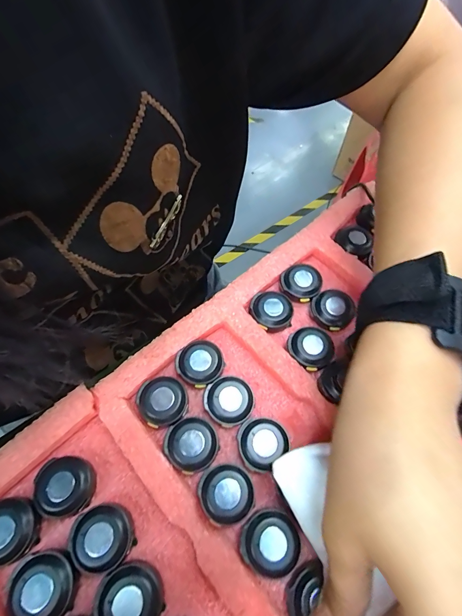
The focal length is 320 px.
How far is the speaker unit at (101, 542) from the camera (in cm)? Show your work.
Opposite edges: (101, 504), (101, 573)
Physical size ≈ 3.5 cm
Size in the image = 573 - 504 = 69 px
Depth = focal length * physical size / size in the image = 320 * 3.5 / 69 = 16.2 cm
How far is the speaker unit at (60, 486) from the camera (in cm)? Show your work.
Opposite edges: (34, 486), (96, 486)
Physical size ≈ 3.3 cm
Size in the image = 96 - 34 = 62 px
Depth = focal length * physical size / size in the image = 320 * 3.3 / 62 = 17.0 cm
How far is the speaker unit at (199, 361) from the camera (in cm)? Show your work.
Opposite edges: (175, 364), (224, 364)
Physical size ≈ 3.2 cm
Size in the image = 224 - 175 = 49 px
Depth = focal length * physical size / size in the image = 320 * 3.2 / 49 = 20.9 cm
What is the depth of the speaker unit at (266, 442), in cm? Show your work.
Opposite edges: (263, 418), (263, 472)
Physical size ≈ 3.1 cm
Size in the image = 472 - 418 = 54 px
Depth = focal length * physical size / size in the image = 320 * 3.1 / 54 = 18.4 cm
